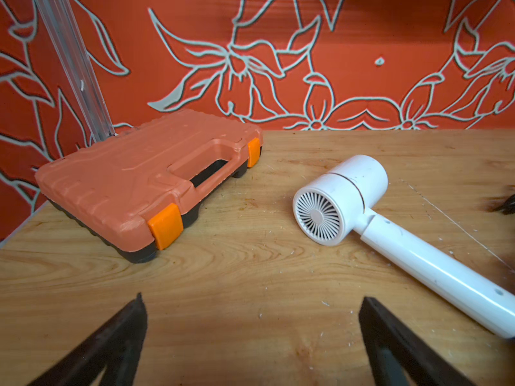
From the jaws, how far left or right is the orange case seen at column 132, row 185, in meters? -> 0.125 meters to the left or so.
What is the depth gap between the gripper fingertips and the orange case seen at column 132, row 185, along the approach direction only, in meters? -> Something like 0.141 meters.
